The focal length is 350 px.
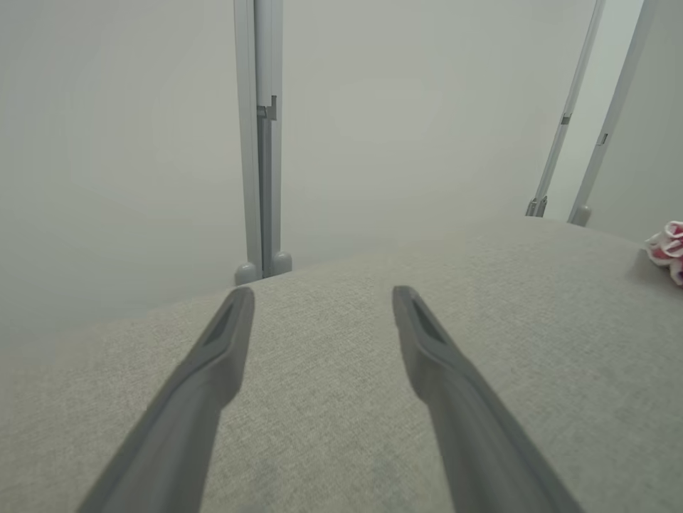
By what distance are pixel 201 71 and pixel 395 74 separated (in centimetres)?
35.4

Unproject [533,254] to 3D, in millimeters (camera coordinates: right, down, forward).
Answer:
(221, -2, 406)

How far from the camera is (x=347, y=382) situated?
0.191m

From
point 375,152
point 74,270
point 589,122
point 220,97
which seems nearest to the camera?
point 74,270

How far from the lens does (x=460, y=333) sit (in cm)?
24.2

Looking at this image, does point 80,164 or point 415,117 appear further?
point 415,117

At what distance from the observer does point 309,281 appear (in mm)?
314

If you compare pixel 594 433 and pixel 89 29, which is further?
pixel 89 29

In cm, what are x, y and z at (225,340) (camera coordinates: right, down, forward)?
(-2.7, 1.9, 7.9)

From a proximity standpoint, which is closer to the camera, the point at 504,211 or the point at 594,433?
the point at 594,433

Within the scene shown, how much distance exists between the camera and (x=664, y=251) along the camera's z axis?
32.1cm

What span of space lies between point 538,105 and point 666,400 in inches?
38.23

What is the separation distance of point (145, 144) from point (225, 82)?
136 millimetres

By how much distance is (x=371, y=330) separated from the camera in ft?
0.781

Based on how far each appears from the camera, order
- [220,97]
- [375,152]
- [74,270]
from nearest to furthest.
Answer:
[74,270], [220,97], [375,152]

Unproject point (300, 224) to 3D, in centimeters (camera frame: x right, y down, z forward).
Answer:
(-7.6, -5.8, 64.3)

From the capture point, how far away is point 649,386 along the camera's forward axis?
0.211 m

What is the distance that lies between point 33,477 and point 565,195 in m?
1.319

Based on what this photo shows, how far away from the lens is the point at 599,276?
36.0cm

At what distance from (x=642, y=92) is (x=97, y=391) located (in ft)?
4.143

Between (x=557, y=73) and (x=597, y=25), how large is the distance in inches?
6.97

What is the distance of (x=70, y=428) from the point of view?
0.153m

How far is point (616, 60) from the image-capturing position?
0.949m
